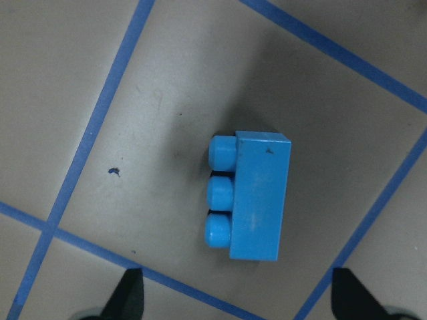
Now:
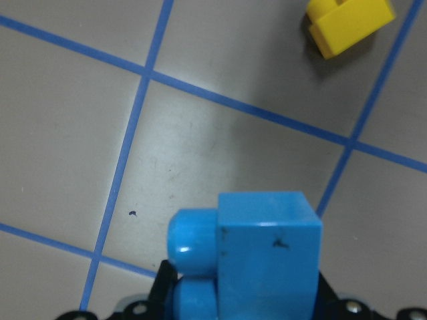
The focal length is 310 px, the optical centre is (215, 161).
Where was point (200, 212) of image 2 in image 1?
moved
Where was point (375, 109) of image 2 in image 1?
out of view
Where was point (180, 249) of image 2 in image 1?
moved
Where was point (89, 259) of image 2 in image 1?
[39, 231]
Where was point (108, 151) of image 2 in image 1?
[90, 66]
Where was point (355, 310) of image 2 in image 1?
on the gripper
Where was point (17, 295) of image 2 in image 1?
out of view
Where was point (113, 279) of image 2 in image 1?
[70, 265]
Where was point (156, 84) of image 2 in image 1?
out of view
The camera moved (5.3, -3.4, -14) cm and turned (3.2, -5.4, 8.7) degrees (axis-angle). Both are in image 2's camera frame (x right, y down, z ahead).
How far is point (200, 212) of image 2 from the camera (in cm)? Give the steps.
Match in image 1: it moved, so can't triangulate
Depth by eye ≈ 13.2 cm
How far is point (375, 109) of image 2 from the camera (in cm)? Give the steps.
Match in image 1: out of view, so can't triangulate
Depth by eye ≈ 37.2 cm
